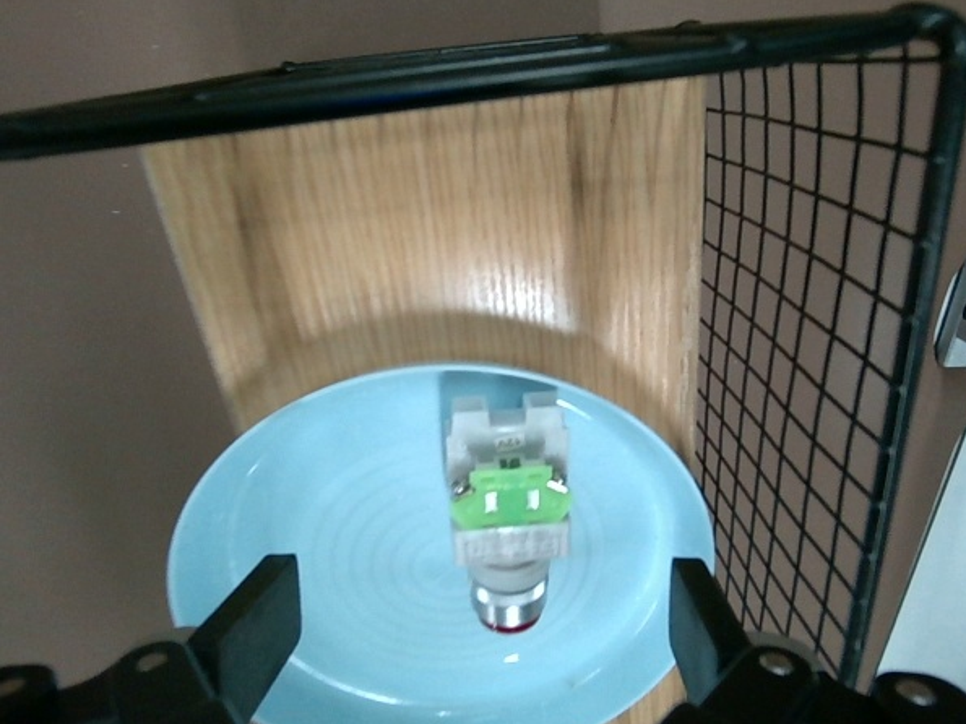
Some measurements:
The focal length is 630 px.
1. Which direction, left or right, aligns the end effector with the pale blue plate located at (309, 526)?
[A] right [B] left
B
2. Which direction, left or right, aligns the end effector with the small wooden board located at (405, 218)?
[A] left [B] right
A
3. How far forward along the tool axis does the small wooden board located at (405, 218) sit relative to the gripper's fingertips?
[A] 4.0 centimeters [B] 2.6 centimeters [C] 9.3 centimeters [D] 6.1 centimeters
B
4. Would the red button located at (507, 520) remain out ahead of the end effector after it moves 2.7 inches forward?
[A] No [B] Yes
A
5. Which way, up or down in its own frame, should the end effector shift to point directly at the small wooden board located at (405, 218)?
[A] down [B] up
B
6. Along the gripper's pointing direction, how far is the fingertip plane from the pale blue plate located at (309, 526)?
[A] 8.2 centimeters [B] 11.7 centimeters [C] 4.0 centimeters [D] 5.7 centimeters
D
